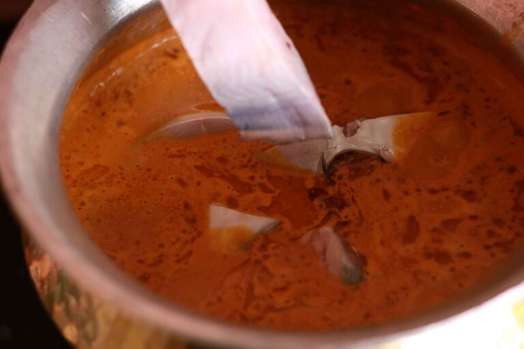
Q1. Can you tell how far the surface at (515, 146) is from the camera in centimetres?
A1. 51.3

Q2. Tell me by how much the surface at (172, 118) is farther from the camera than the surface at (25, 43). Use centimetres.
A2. 8.8

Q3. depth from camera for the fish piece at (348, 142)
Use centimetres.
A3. 50.3

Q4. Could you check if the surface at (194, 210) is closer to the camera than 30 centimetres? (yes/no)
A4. no

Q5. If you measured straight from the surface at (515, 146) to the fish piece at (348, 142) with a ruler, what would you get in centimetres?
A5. 8.6

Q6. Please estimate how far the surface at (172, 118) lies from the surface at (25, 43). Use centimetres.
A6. 10.9

